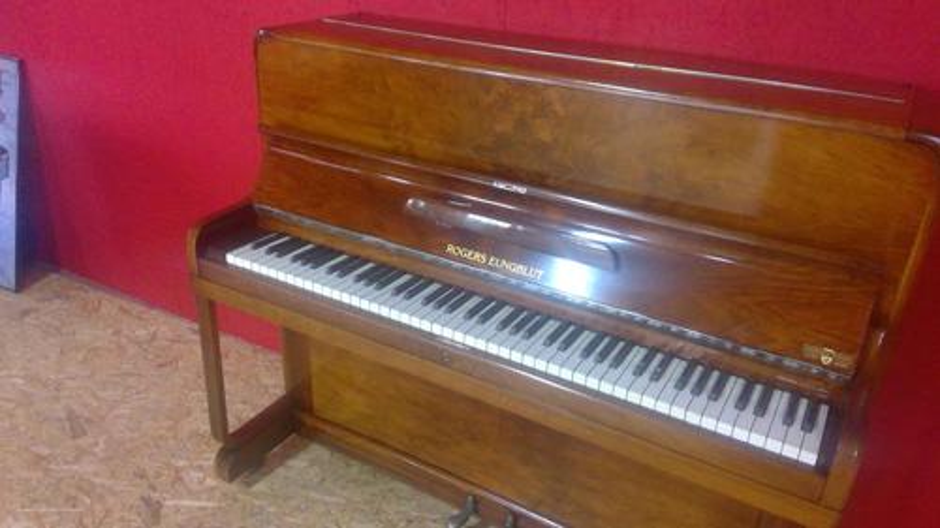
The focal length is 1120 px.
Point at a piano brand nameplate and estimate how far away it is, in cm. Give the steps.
Pixel: (495, 262)
Opposite edges: (446, 248), (542, 275)
Size in the image = √((542 − 446)² + (275 − 248)²) = 100 px
Real size ≈ 19.6 cm
Depth = focal length × real size ÷ size in the image = 1120 × 19.6 ÷ 100 = 219.5 cm
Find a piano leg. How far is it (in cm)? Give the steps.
Pixel: (256, 427)
Opposite edges: (196, 295), (258, 466)
Size in the image = √((258 − 196)² + (466 − 295)²) = 182 px
Real size ≈ 46.0 cm
Depth = focal length × real size ÷ size in the image = 1120 × 46.0 ÷ 182 = 283.1 cm
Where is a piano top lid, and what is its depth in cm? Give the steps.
Pixel: (632, 70)
Opposite edges: (266, 31), (908, 109)
Size in the image = √((908 − 266)² + (109 − 31)²) = 647 px
Real size ≈ 122.4 cm
Depth = focal length × real size ÷ size in the image = 1120 × 122.4 ÷ 647 = 211.9 cm
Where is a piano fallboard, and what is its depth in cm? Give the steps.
Pixel: (593, 256)
Opposite edges: (266, 171), (863, 329)
Size in the image = √((863 − 266)² + (329 − 171)²) = 618 px
Real size ≈ 115.8 cm
Depth = focal length × real size ÷ size in the image = 1120 × 115.8 ÷ 618 = 209.9 cm
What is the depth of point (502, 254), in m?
2.200
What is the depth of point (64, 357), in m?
3.349
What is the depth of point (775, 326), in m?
1.981
